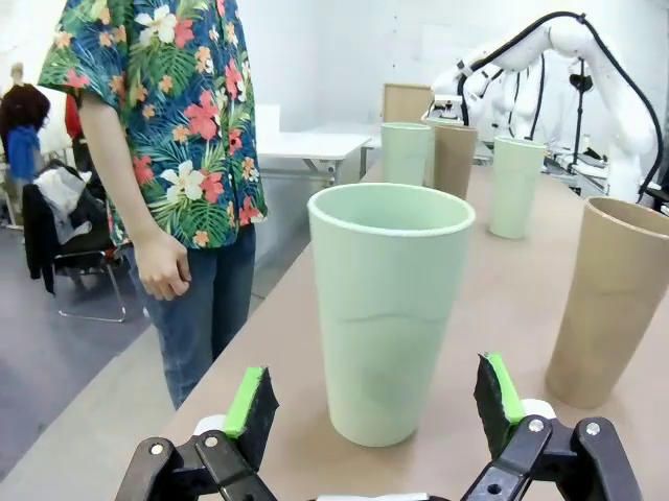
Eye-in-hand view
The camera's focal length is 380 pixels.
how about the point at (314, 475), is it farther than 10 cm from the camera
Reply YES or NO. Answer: YES
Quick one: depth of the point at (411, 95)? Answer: 225.2 cm
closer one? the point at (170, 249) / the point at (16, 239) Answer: The point at (170, 249)
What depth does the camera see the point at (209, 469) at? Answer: 7.9 cm
